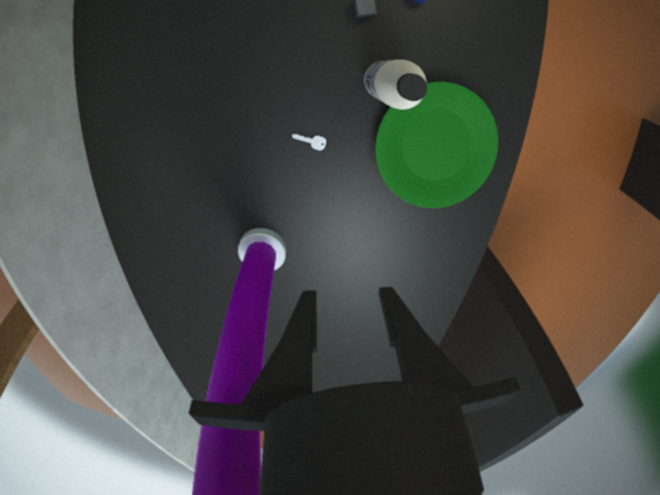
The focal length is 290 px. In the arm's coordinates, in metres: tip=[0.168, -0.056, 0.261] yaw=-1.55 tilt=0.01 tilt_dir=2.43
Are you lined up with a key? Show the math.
Key: pixel (314, 141)
Going straight down, the gripper lands at: (328, 127)
Error right in the picture: about -0.022 m
Error up in the picture: about -0.022 m
Picture right, in the arm's axes = (cos(yaw), sin(yaw)) = (cos(-1.55), sin(-1.55)) = (0.021, -1.000)
Picture up, in the arm's axes = (-sin(yaw), cos(yaw)) = (1.000, 0.021)
Move = error right * picture right + error up * picture up = -0.022 * (0.021, -1.000) + (-0.022) * (1.000, 0.021) = (-0.022, 0.022) m
New position = tip + move = (0.168, -0.056) + (-0.022, 0.022) = (0.146, -0.034) m
Distance to move = sqrt((-0.022)^2 + 0.022^2) = 0.031 m
Lined up (within 0.02 m)? 0.031 >= 0.02, so no
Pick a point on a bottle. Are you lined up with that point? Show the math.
Bottle: pixel (394, 84)
Going straight down, the gripper lands at: (328, 127)
Error right in the picture: about 0.070 m
Error up in the picture: about 0.077 m
Picture right, in the arm's axes = (cos(yaw), sin(yaw)) = (cos(-1.55), sin(-1.55)) = (0.021, -1.000)
Picture up, in the arm's axes = (-sin(yaw), cos(yaw)) = (1.000, 0.021)
Move = error right * picture right + error up * picture up = 0.070 * (0.021, -1.000) + 0.077 * (1.000, 0.021) = (0.078, -0.068) m
New position = tip + move = (0.168, -0.056) + (0.078, -0.068) = (0.246, -0.124) m
Distance to move = sqrt(0.078^2 + (-0.068)^2) = 0.103 m
Lined up (within 0.02 m)? 0.103 >= 0.02, so no
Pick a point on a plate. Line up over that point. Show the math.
Plate: pixel (437, 146)
Going straight down, the gripper lands at: (328, 127)
Error right in the picture: about 0.178 m
Error up in the picture: about -0.028 m
Picture right, in the arm's axes = (cos(yaw), sin(yaw)) = (cos(-1.55), sin(-1.55)) = (0.021, -1.000)
Picture up, in the arm's axes = (-sin(yaw), cos(yaw)) = (1.000, 0.021)
Move = error right * picture right + error up * picture up = 0.178 * (0.021, -1.000) + (-0.028) * (1.000, 0.021) = (-0.024, -0.179) m
New position = tip + move = (0.168, -0.056) + (-0.024, -0.179) = (0.144, -0.235) m
Distance to move = sqrt((-0.024)^2 + (-0.179)^2) = 0.181 m
Lined up before the move (within 0.02 m)? 0.181 >= 0.02, so no
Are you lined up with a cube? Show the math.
Cube: pixel (365, 8)
Going straight down, the gripper lands at: (328, 127)
Error right in the picture: about 0.053 m
Error up in the picture: about 0.181 m
Picture right, in the arm's axes = (cos(yaw), sin(yaw)) = (cos(-1.55), sin(-1.55)) = (0.021, -1.000)
Picture up, in the arm's axes = (-sin(yaw), cos(yaw)) = (1.000, 0.021)
Move = error right * picture right + error up * picture up = 0.053 * (0.021, -1.000) + 0.181 * (1.000, 0.021) = (0.182, -0.049) m
New position = tip + move = (0.168, -0.056) + (0.182, -0.049) = (0.350, -0.105) m
Distance to move = sqrt(0.182^2 + (-0.049)^2) = 0.188 m
Lined up (within 0.02 m)? 0.188 >= 0.02, so no
